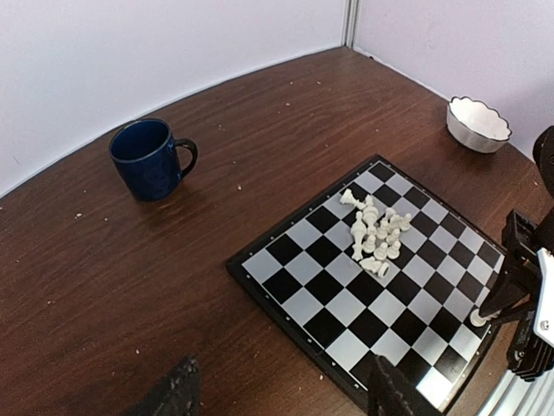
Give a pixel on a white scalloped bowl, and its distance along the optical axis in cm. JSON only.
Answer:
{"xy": [477, 123], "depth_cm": 52.0}

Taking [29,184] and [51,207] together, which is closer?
[51,207]

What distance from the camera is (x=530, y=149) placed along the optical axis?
0.498 meters

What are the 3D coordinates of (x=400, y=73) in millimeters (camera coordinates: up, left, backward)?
(364, -332, -727)

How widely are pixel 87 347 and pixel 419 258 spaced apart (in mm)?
402

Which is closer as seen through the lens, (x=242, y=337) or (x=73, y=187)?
(x=242, y=337)

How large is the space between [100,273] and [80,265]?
0.127 ft

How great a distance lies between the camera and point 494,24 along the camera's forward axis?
0.443 meters

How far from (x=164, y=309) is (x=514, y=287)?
35.0cm

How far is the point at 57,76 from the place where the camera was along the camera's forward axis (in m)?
0.416

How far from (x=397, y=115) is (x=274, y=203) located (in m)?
0.323

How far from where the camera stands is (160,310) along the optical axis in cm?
31.4

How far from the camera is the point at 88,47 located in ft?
1.388

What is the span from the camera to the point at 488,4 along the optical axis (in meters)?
0.428

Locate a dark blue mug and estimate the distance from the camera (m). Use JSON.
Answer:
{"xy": [146, 157], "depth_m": 0.346}

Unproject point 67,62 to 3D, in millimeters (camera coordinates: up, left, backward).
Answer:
(258, 369, -414)

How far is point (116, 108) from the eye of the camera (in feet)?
1.757

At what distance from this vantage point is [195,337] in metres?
0.297

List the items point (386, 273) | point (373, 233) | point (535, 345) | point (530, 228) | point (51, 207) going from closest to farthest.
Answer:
point (535, 345), point (530, 228), point (386, 273), point (373, 233), point (51, 207)
